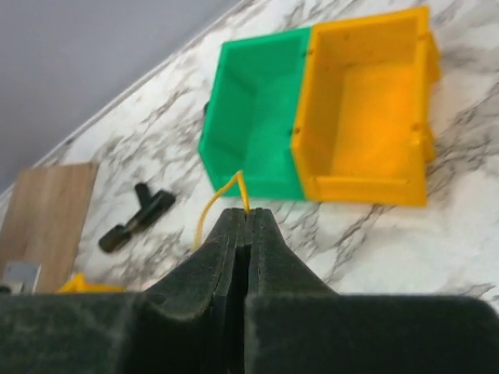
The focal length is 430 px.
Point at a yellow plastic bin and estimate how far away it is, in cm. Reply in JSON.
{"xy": [363, 143], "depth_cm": 45.9}
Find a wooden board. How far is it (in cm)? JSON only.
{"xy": [49, 204], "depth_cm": 71.4}
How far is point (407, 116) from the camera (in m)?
0.44
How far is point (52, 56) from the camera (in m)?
0.64
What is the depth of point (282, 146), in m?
0.51
